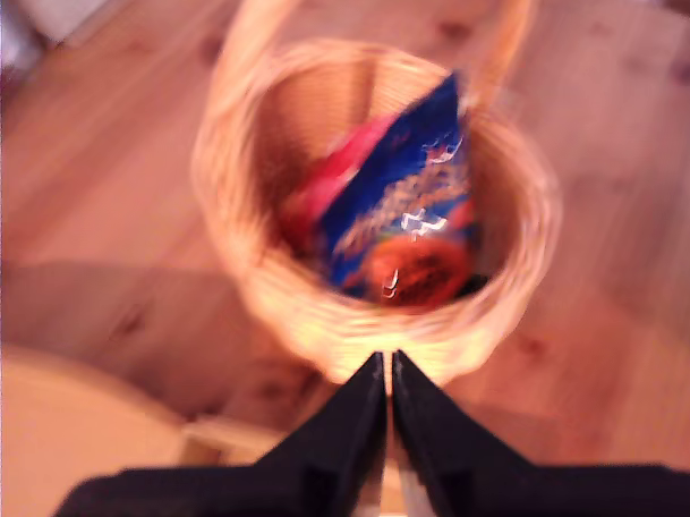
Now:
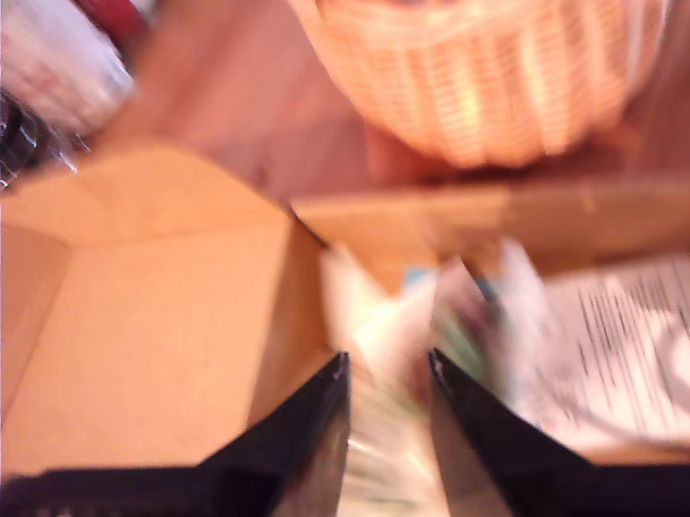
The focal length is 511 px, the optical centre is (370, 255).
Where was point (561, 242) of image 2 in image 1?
hidden
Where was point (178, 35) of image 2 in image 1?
[59, 109]
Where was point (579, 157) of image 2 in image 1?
hidden
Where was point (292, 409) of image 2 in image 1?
on the gripper
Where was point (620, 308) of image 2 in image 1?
out of view
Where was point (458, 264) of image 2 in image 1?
hidden
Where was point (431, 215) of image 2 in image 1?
hidden
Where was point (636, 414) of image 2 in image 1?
out of view
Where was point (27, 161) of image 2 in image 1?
out of view
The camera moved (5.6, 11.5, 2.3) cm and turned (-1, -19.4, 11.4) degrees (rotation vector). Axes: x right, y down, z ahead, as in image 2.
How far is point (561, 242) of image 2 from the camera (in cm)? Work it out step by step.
Match in image 1: hidden, so can't triangulate
Estimated depth ≈ 26.2 cm
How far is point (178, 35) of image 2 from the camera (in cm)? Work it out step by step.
Match in image 1: (59, 109)
Lens distortion: small
With the camera's turn undone = (59, 109) rotated by (1, 19.4, -11.4) degrees = (241, 160)
Shift in y = 160 − 35 = 125 px
Pixels from centre = 160 − 255 = -95 px
Depth = (focal length × move down − pixels from centre × move ahead) ÷ shift = (511 × 11.5 − (-95) × 2.3) ÷ 125 = (5876.5 − (-218.5)) ÷ 125 = 6095 ÷ 125 = 48.8 cm
